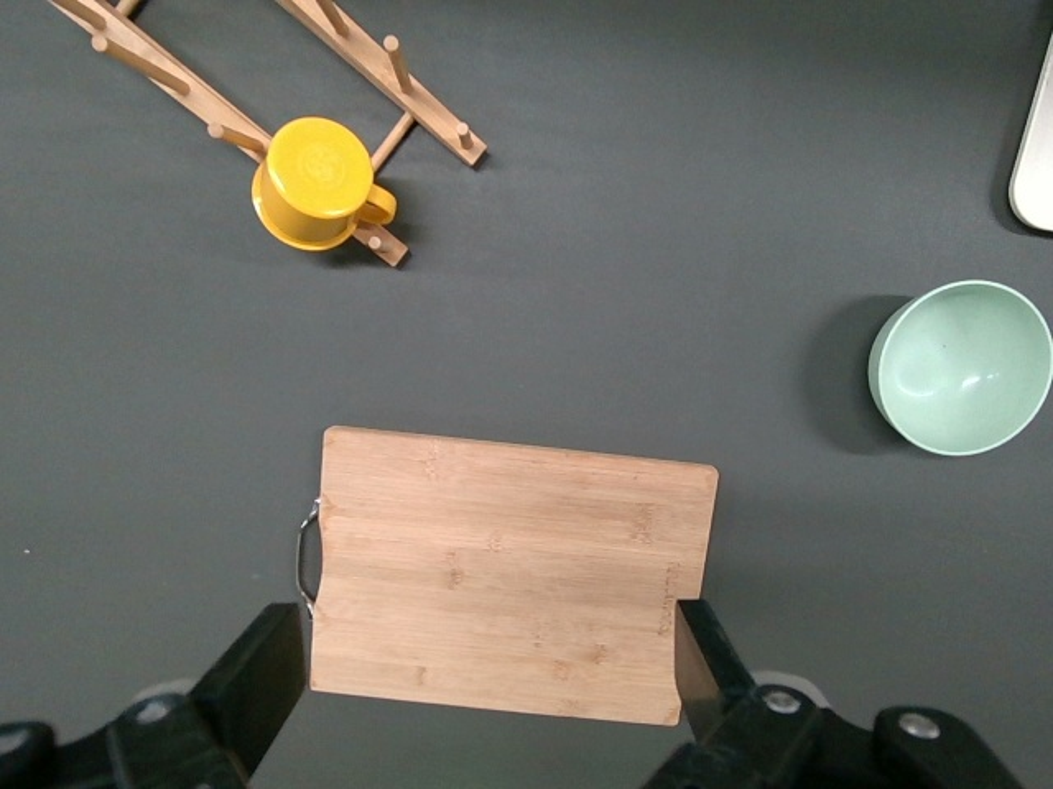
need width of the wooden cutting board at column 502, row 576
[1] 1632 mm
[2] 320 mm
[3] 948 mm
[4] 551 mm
[2] 320 mm
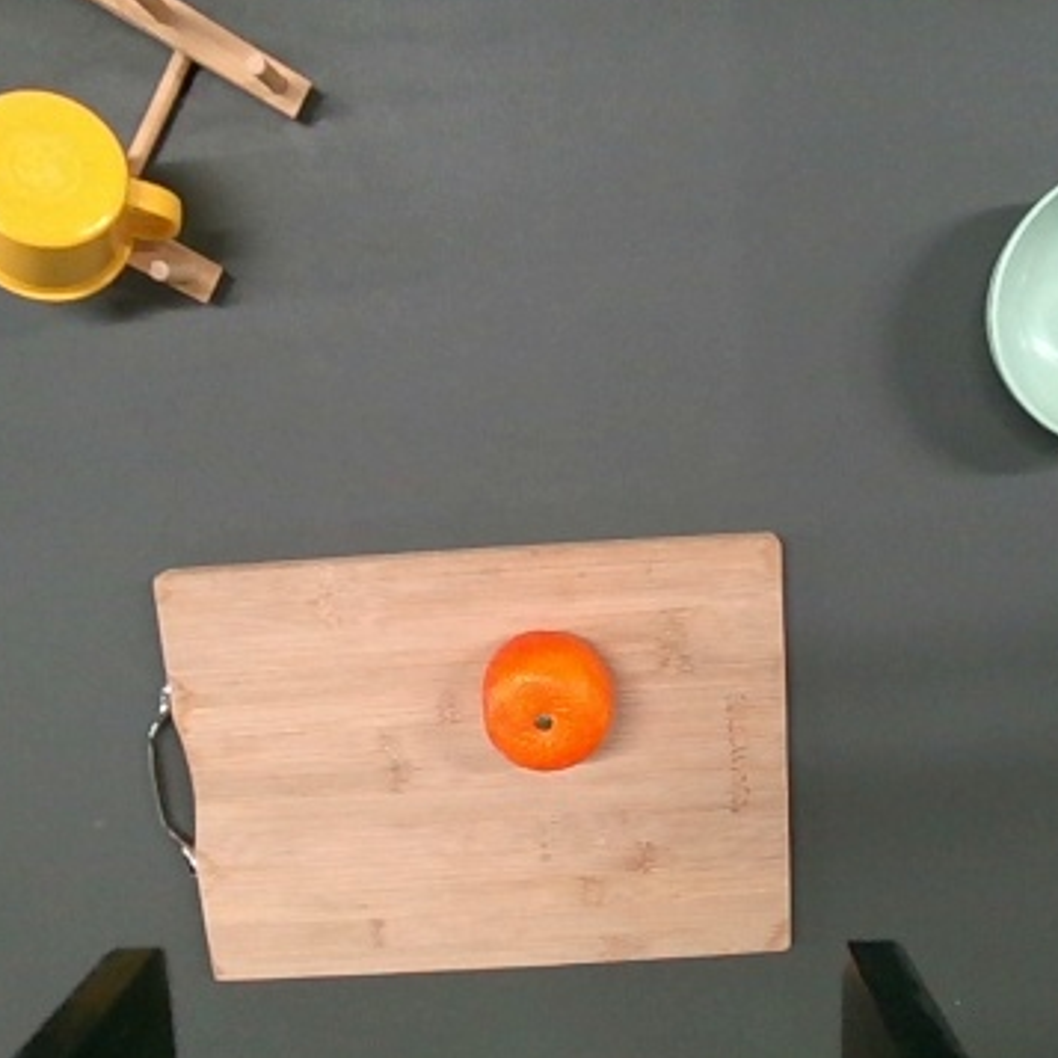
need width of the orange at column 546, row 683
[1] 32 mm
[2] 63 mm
[2] 63 mm
